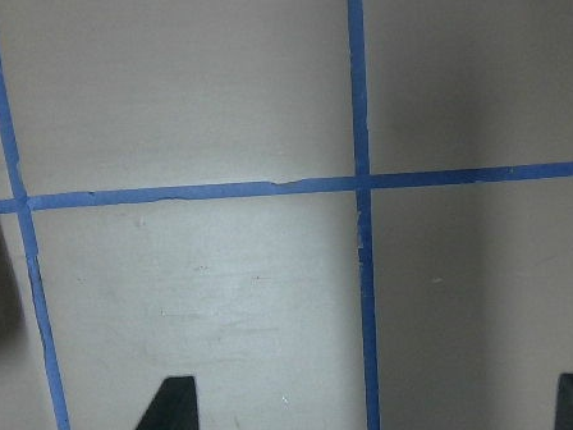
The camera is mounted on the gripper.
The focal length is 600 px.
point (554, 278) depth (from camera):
411 mm
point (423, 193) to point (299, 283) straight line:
108 mm
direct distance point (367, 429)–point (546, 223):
204 mm
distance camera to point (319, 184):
412 mm
